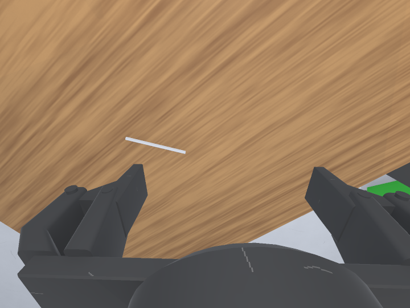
### Say which is nearer to the lens: pixel 187,0 or pixel 239,201.
pixel 187,0

### Which is nearer to us in this shot, pixel 83,97 or pixel 249,239?
pixel 83,97

### i need the depth for pixel 154,120
Measure in centimetres. Just the number.
19.1

### What's the range from the camera to pixel 221,1 (centimetres)? Just the number.
15.0

### What distance is pixel 363,155 from the camera at (centimetres)? Just the number.
20.8

### Kindly provide the distance between pixel 239,201 and pixel 83,97. Measure in centimetres. Just the number.
21.1

